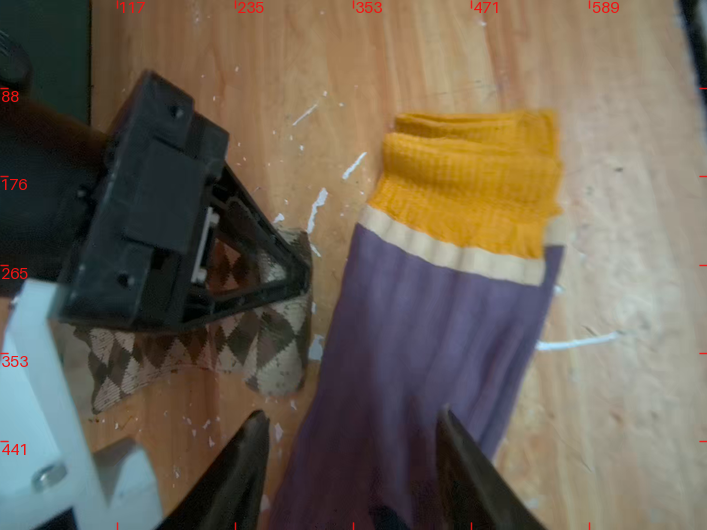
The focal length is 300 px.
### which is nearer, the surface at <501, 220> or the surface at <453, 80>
surface at <501, 220>

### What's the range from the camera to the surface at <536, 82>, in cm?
14.0

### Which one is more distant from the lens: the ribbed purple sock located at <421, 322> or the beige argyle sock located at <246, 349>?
beige argyle sock

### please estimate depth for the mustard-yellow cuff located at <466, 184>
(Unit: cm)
13.6

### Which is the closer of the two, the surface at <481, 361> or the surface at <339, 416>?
surface at <481, 361>

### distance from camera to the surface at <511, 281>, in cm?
12.9

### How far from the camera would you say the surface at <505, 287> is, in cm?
12.9

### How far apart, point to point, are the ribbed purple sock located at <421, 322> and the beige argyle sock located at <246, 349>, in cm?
10.1

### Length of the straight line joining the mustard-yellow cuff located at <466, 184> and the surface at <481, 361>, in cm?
7.4

